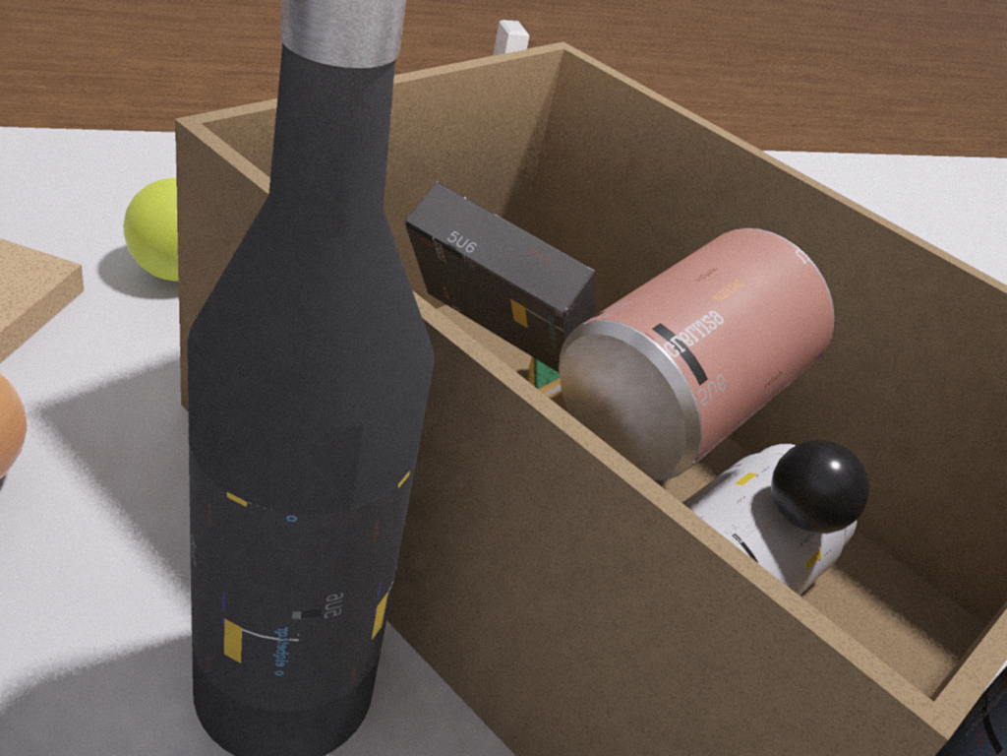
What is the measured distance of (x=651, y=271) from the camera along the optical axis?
60.5 cm

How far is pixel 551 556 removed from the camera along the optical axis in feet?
1.167

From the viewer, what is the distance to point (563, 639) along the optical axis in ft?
1.206

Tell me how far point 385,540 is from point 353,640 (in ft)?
0.162

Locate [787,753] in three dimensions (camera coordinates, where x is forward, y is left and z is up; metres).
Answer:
(0.306, -0.087, -0.115)

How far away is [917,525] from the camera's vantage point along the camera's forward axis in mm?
536

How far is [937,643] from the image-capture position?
1.677 feet

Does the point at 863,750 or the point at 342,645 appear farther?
the point at 342,645

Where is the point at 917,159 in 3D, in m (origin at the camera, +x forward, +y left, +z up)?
(1.013, -0.422, 0.222)

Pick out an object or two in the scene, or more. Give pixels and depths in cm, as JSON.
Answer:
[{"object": "can", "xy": [697, 349], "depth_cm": 38.8}, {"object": "bottle", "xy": [306, 408], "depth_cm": 28.1}]

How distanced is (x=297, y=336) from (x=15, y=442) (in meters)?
0.250

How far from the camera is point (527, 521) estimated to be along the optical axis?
1.176ft

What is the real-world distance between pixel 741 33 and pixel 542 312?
306.4cm

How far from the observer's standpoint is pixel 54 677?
41.0 cm

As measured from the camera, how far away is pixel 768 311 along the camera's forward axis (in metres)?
0.413

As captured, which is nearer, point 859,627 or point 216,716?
point 216,716

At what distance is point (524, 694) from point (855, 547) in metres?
0.245

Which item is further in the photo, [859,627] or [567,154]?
[567,154]
